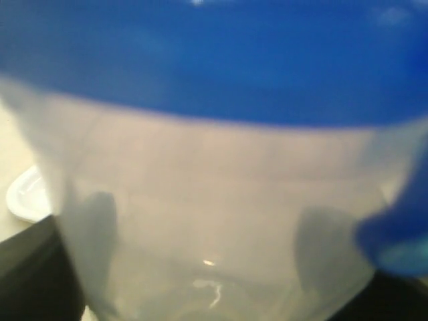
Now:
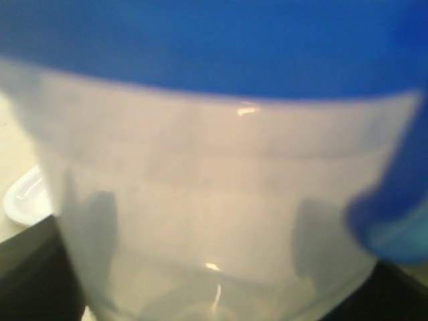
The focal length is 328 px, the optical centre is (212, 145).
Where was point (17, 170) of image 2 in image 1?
[18, 167]
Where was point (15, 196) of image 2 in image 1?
[16, 192]
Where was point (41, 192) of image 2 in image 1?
[42, 190]
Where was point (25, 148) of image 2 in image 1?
[27, 145]
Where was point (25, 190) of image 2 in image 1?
[26, 186]
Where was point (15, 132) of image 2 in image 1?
[17, 129]
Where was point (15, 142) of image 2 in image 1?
[16, 139]
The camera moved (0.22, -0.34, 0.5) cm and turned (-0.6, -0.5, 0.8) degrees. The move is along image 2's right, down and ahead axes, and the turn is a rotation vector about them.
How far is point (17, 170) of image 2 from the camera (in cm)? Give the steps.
In image 1: (18, 167)
Lens distortion: small
Corrected for the turn = (18, 167) rotated by (0.6, 0.5, -0.8) degrees = (22, 166)
Shift in x = 22 - 17 = 5 px, too small to triangulate
Depth ≈ 27.3 cm
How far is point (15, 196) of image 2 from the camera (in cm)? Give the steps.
In image 1: (16, 192)
Lens distortion: small
Corrected for the turn = (16, 192) rotated by (0.6, 0.5, -0.8) degrees = (21, 191)
Shift in x = 21 - 15 = 6 px, too small to triangulate
Depth ≈ 23.9 cm
